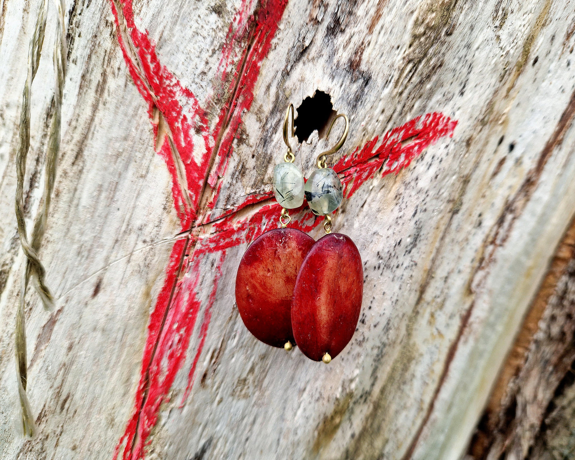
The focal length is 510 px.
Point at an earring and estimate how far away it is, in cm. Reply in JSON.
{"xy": [328, 272], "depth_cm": 12.1}
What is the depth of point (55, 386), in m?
0.135
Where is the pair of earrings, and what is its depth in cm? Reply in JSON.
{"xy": [302, 267], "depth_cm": 12.3}
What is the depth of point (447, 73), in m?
0.136
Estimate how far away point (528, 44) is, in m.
0.127
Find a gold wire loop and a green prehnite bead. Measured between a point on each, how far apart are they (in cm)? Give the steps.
Gold wire loop: at (286, 134), depth ≈ 13.4 cm
Green prehnite bead: at (324, 191), depth ≈ 13.1 cm
Offset across the image ≈ 1.8 cm
Depth offset = 13.4 − 13.1 = 0.3 cm
Straight-line distance = √(offset across the image² + depth offset²) = √(1.8² + 0.3²) = 1.8 cm
